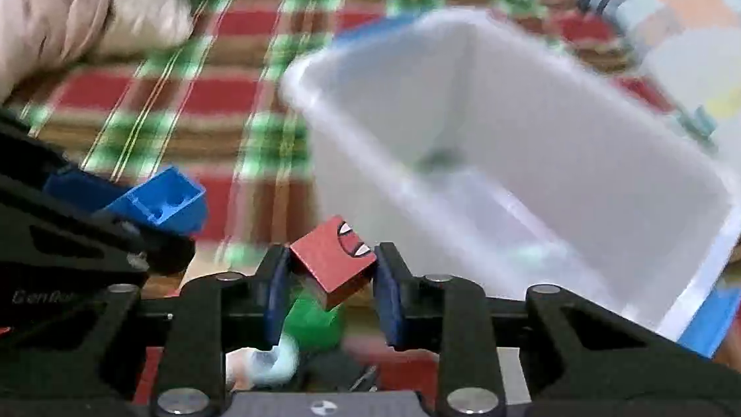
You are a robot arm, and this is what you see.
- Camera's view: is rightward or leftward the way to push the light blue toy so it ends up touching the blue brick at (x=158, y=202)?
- leftward
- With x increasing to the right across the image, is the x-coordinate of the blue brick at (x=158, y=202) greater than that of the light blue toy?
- no
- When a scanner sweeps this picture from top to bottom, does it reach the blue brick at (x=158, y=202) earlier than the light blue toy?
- yes
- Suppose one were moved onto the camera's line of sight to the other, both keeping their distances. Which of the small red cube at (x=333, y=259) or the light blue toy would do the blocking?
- the small red cube
